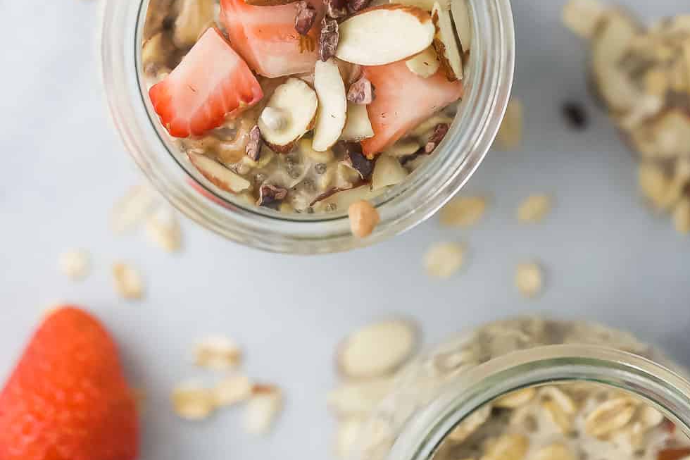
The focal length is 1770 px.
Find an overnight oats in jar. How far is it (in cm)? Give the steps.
Pixel: (306, 48)
Endpoints: (102, 38), (510, 59)
Apparent size = √((510 - 102)² + (59 - 38)²) = 409 px
Real size ≈ 8.9 cm
Distance = focal length · real size / apparent size = 1770 · 8.9 / 409 = 38.5 cm
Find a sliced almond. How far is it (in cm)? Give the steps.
Pixel: (385, 34)
Endpoints: (338, 44), (433, 25)
Apparent size = √((433 - 338)² + (44 - 25)²) = 97 px
Real size ≈ 2.0 cm
Distance = focal length · real size / apparent size = 1770 · 2.0 / 97 = 36.5 cm
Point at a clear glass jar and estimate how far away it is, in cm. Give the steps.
Pixel: (477, 78)
Endpoints: (100, 46), (512, 46)
Apparent size = 512 - 100 = 412 px
Real size ≈ 9.3 cm
Distance = focal length · real size / apparent size = 1770 · 9.3 / 412 = 40.0 cm
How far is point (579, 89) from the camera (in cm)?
44.5
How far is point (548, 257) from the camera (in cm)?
44.5
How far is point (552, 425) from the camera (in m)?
0.401
